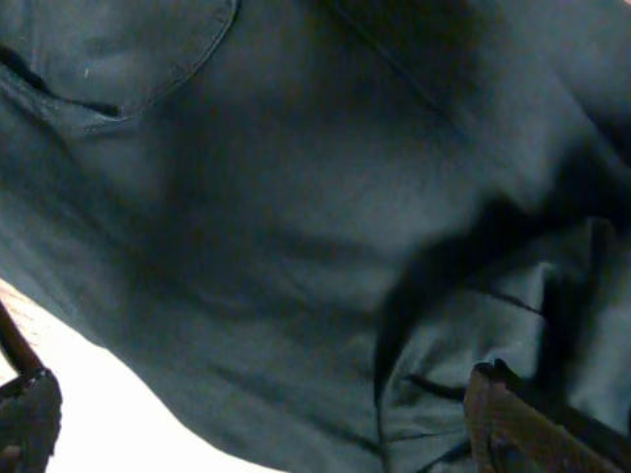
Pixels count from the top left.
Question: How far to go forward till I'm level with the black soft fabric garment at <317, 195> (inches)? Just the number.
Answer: 4.5

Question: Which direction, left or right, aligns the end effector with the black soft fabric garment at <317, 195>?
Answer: right

